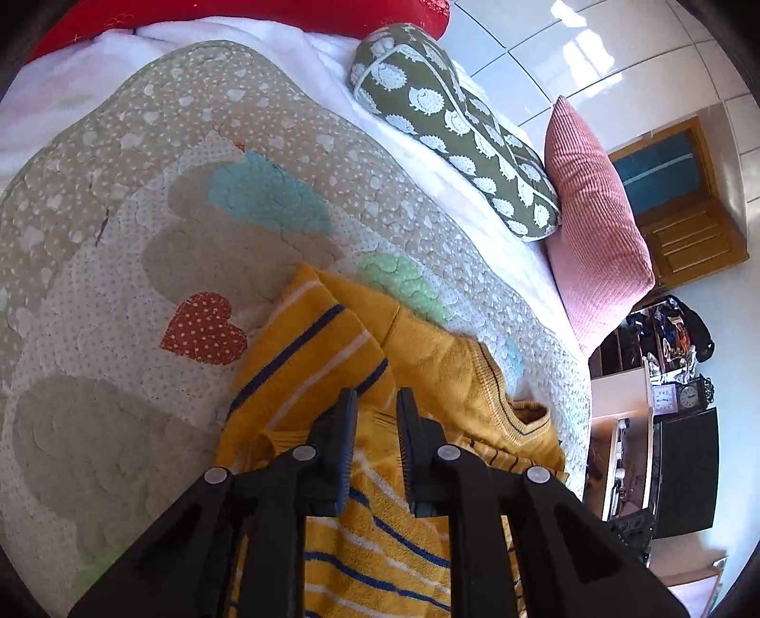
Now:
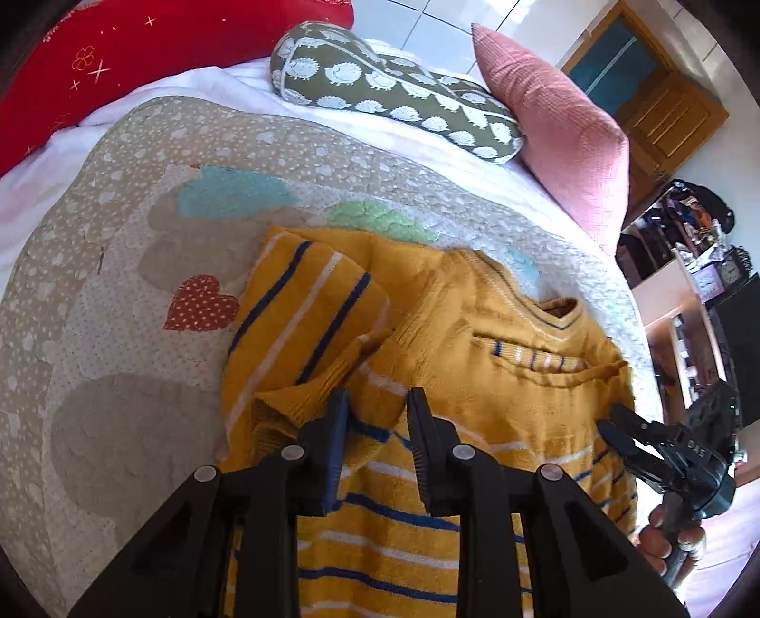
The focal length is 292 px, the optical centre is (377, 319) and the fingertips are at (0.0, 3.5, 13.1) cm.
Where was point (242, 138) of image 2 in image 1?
[301, 132]
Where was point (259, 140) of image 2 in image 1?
[317, 143]
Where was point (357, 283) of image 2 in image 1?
[374, 369]
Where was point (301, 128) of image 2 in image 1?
[364, 145]
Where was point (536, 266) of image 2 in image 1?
[523, 363]
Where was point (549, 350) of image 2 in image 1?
[508, 451]
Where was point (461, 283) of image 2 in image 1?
[460, 378]
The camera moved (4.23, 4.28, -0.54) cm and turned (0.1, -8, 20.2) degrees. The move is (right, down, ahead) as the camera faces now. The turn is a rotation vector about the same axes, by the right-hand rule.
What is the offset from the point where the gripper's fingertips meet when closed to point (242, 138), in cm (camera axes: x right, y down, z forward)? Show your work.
Same point in image 1: (301, 132)
Lens distortion: too large to triangulate
Depth by eye ≈ 21.2 cm
Right of the camera ≈ -12.5 cm
Down from the camera ≈ -16.8 cm
From the fingertips = (right, down, depth) − fingertips = (-12.5, -16.8, 21.2) − (0.0, 3.5, 13.1) = (-12.5, -20.3, 8.1) cm
Between the fingers? no
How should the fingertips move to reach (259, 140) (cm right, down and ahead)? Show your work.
Same point in image 1: (317, 143)
Lens distortion: too large to triangulate
Depth by eye ≈ 21.7 cm
Right of the camera ≈ -11.0 cm
Down from the camera ≈ -16.5 cm
From the fingertips = (right, down, depth) − fingertips = (-11.0, -16.5, 21.7) − (0.0, 3.5, 13.1) = (-11.0, -20.0, 8.6) cm
Between the fingers? no
